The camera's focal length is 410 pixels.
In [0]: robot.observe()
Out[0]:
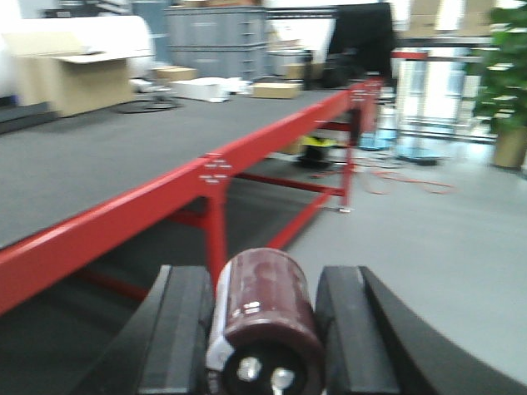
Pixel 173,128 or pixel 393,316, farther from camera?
Pixel 173,128
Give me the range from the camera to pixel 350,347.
9 cm
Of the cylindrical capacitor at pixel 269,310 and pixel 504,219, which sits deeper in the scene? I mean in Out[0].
Pixel 504,219
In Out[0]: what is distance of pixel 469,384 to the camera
7 cm
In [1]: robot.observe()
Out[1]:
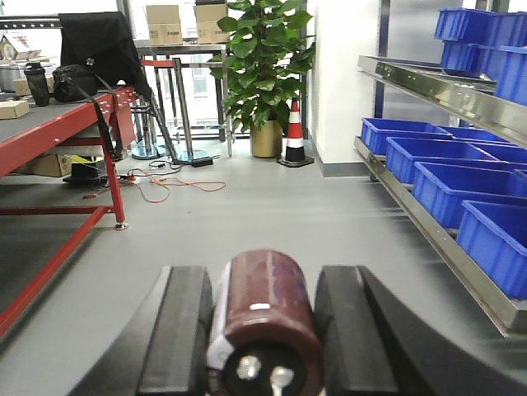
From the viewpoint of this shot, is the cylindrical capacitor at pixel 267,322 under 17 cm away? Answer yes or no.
Yes
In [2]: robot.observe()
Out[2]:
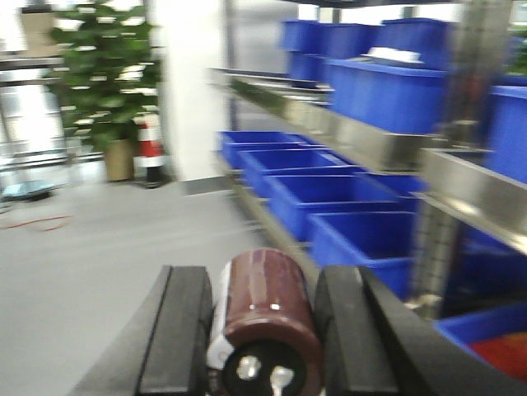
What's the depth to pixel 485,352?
98 cm
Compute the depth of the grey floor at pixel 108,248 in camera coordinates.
196 cm
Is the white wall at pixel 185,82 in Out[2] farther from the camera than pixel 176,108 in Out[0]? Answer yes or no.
Yes
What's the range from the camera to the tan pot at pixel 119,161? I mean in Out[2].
268 cm
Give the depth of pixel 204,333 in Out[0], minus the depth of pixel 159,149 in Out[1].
-344 cm
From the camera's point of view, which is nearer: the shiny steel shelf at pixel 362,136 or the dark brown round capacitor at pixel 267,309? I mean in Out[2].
The dark brown round capacitor
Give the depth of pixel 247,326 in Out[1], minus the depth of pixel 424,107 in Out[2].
-85 cm
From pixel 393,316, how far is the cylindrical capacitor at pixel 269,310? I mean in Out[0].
3 cm
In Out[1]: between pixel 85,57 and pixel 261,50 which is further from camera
Pixel 261,50
